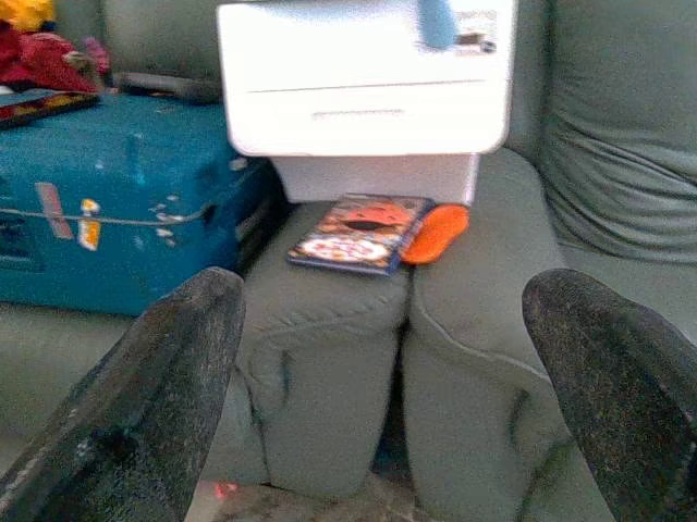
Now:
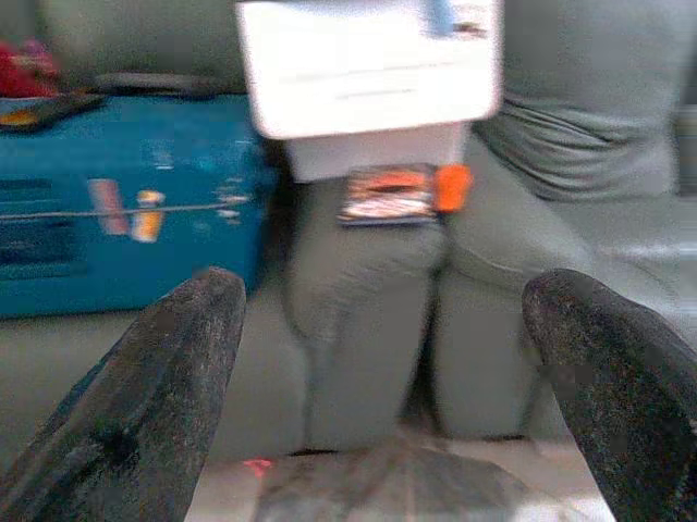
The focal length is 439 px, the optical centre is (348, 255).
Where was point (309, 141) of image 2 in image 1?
[296, 159]
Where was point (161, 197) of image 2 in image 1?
[97, 207]
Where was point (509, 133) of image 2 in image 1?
[571, 167]
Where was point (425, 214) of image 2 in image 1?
[377, 264]
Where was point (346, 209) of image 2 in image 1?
[303, 243]
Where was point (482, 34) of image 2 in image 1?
[488, 48]
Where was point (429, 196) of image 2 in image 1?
[398, 242]
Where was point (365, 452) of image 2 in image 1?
[333, 503]
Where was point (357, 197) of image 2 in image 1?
[325, 230]
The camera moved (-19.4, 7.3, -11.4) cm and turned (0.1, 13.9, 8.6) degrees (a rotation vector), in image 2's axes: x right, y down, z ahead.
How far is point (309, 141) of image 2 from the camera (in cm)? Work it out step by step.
In image 1: (296, 159)
Lens distortion: small
Without the rotation = (296, 159) rotated by (-0.1, -13.9, -8.6) degrees = (168, 171)
Disparity in x = 168 − 309 = -141 px
Pixels from centre = 168 − 348 = -180 px
Depth = (focal length × move right − pixels from centre × move ahead) / disparity = (439 × (-19.4) − (-180) × (-11.4)) / (-141) = (-8516.6 − 2052) / (-141) = -10568.6 / (-141) = 75.0 cm
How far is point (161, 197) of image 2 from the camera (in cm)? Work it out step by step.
In image 1: (97, 207)
Lens distortion: small
Without the rotation = (97, 207) rotated by (-0.1, -13.9, -8.6) degrees = (-76, 253)
Disparity in x = -76 − 161 = -237 px
Pixels from centre = -76 − 348 = -424 px
Depth = (focal length × move right − pixels from centre × move ahead) / disparity = (439 × (-19.4) − (-424) × (-11.4)) / (-237) = (-8516.6 − 4833.6) / (-237) = -13350.2 / (-237) = 56.3 cm
